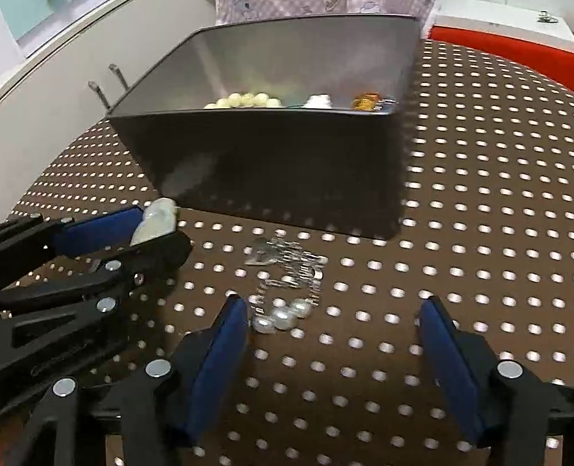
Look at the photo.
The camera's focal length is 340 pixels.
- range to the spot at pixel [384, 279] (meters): 0.14
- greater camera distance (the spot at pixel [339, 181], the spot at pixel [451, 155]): spot at pixel [451, 155]
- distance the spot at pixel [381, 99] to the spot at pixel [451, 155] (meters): 0.06
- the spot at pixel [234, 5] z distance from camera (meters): 0.86
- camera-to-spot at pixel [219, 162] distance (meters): 0.15
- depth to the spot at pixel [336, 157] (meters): 0.12
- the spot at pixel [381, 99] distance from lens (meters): 0.19
